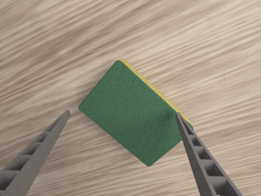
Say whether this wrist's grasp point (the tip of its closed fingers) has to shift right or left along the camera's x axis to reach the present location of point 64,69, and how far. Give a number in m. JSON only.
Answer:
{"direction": "left", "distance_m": 0.064}

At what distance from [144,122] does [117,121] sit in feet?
0.08

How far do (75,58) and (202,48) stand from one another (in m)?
0.13

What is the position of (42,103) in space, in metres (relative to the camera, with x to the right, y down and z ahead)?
(-0.103, 0.006, 0.184)

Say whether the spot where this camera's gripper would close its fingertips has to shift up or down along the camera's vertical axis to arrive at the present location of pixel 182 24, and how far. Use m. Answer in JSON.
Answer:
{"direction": "up", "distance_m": 0.080}

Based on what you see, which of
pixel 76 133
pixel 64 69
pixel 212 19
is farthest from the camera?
pixel 76 133

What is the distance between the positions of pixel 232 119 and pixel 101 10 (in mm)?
171

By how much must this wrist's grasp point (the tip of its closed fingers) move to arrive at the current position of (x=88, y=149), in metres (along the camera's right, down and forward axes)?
(-0.045, 0.051, 0.063)

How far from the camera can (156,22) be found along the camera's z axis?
0.481ft

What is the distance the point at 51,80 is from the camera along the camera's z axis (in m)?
0.17

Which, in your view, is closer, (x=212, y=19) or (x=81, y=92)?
(x=212, y=19)

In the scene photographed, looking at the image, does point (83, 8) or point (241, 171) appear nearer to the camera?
point (83, 8)

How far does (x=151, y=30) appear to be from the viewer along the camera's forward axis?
149 mm

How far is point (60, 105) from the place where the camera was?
18.3 cm

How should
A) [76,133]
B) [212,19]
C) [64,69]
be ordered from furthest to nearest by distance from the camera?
1. [76,133]
2. [64,69]
3. [212,19]

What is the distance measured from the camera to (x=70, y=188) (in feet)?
0.72

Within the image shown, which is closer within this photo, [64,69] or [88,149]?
[64,69]

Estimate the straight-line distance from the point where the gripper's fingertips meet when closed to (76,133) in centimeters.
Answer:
8.8

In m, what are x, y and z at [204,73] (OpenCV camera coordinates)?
(0.073, -0.024, 0.155)

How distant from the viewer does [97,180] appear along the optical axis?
209mm

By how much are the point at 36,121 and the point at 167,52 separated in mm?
171

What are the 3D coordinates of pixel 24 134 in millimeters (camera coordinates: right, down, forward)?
(-133, 46, 200)

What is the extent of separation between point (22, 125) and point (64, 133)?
54mm

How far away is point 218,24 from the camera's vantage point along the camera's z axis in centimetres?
14.2

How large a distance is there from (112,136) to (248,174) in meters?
0.16

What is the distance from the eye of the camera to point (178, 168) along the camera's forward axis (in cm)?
18.9

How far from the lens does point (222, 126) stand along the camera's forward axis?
168mm
